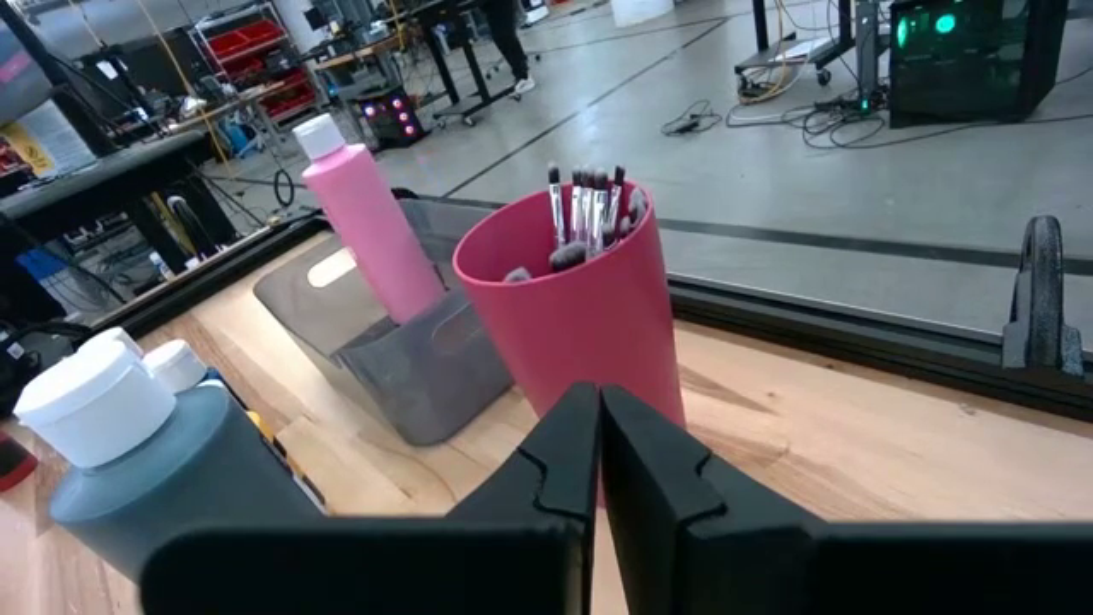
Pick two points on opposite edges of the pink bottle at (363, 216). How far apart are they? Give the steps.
Physical size ≈ 4.8 cm
Edges: (337, 233), (393, 197)
Apparent size = sqrt((393 - 337)^2 + (233 - 197)^2) = 67 px
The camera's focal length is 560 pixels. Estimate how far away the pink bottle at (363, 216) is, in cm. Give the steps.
Depth = focal length * physical size / apparent size = 560 * 4.8 / 67 = 40.1 cm
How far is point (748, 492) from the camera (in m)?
0.064
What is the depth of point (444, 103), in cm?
498.6
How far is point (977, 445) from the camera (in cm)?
22.3
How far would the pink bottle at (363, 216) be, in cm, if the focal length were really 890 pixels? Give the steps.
Depth = focal length * physical size / apparent size = 890 * 4.8 / 67 = 63.8 cm
